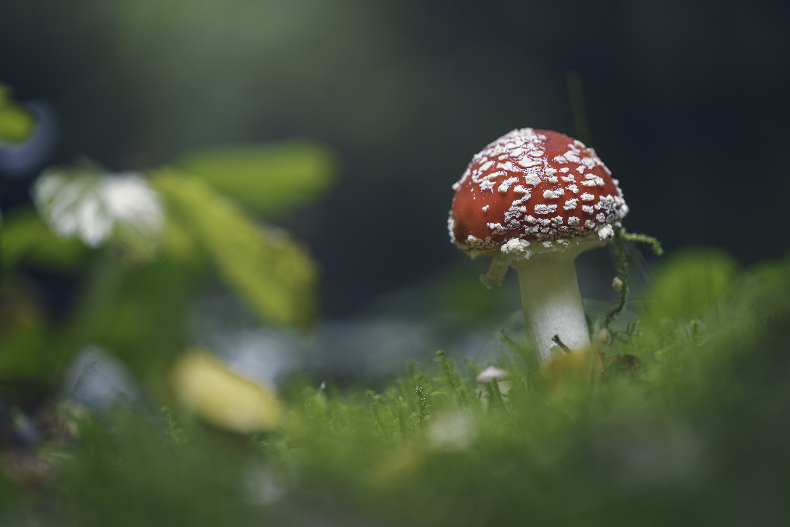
open gripper how much for the mushroom at (538, 224)?
Approximately 77 mm
how wide the mushroom stem at (552, 301) is?
Approximately 22 mm
